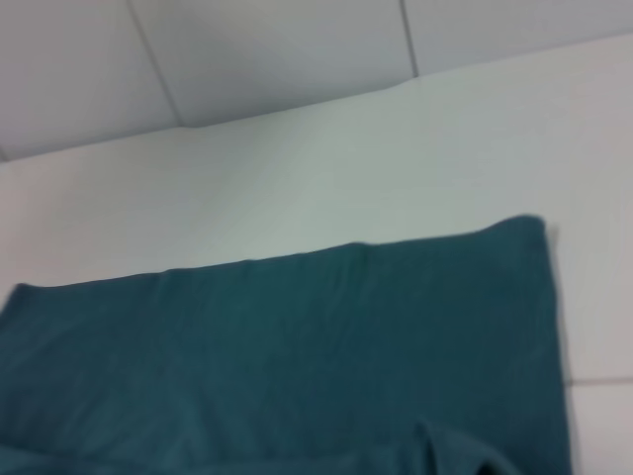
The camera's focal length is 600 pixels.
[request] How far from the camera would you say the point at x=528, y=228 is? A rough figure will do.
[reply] 47 cm.
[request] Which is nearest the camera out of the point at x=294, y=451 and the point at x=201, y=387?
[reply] The point at x=294, y=451.
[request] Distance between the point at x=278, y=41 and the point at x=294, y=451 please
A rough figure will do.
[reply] 63 cm.
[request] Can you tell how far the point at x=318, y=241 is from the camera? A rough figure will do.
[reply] 55 cm.
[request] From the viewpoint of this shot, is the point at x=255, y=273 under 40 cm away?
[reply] No.
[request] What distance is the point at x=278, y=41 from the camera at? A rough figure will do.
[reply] 84 cm.
